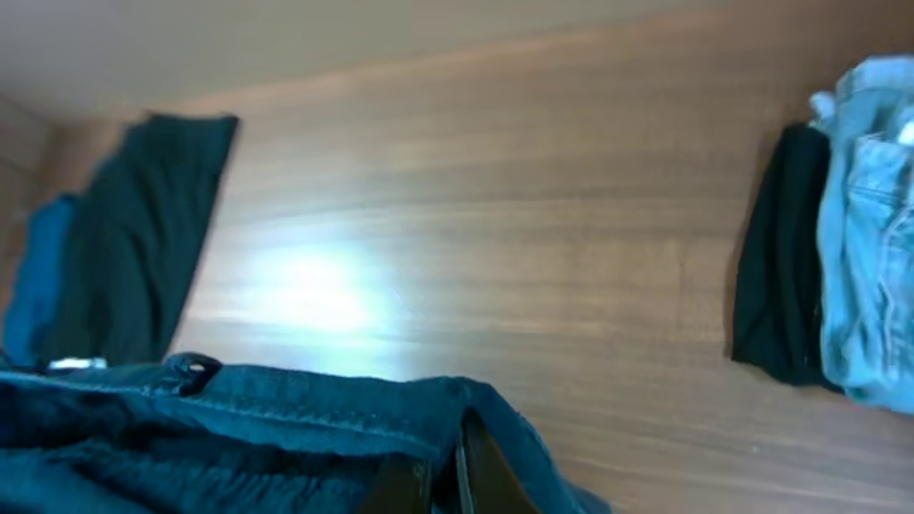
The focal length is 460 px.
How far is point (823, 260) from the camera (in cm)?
37.9
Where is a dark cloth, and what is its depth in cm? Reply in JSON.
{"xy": [779, 271], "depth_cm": 41.1}
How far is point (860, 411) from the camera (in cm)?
38.1
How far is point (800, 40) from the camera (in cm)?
48.7
